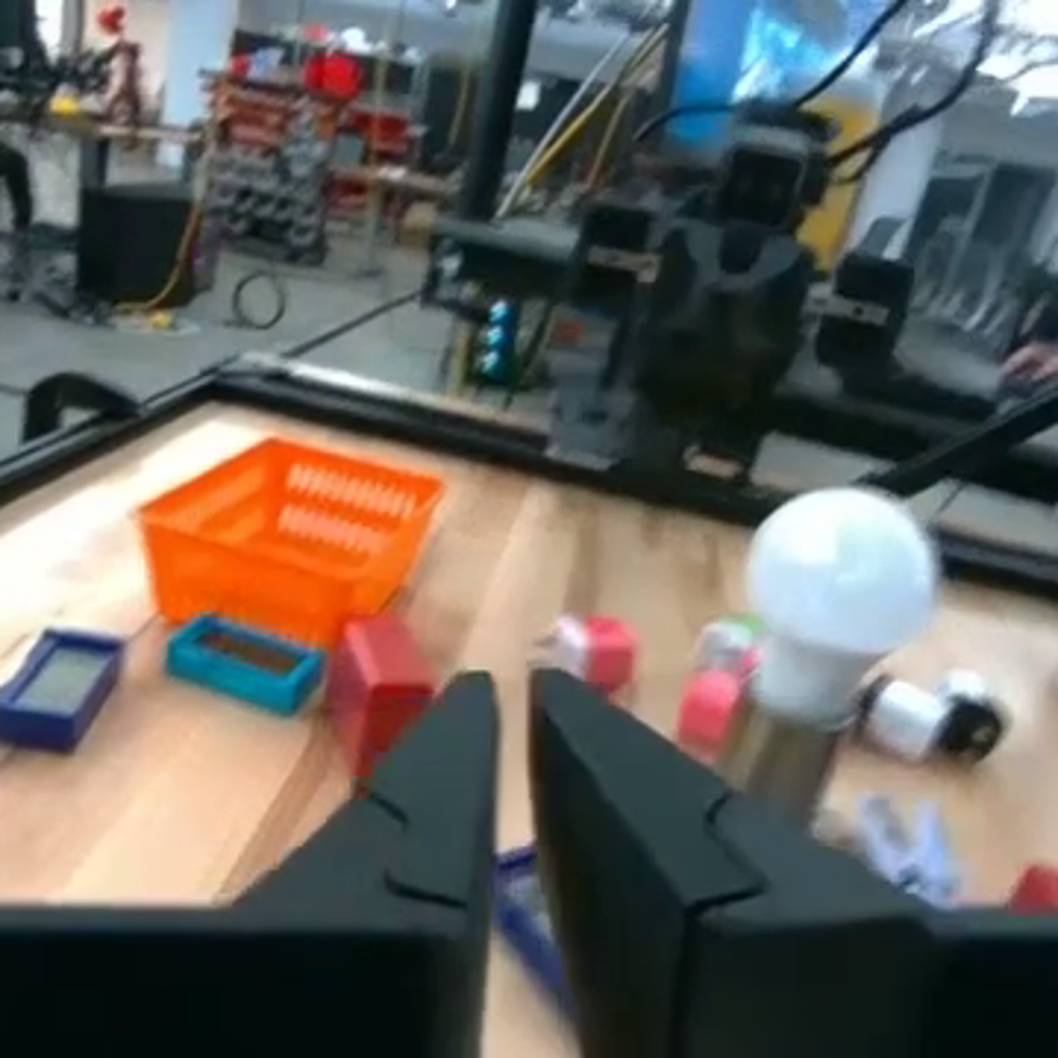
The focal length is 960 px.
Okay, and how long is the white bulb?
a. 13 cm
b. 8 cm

b.

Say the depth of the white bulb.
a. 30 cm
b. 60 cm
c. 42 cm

a.

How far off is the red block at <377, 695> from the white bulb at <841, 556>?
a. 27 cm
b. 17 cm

b.

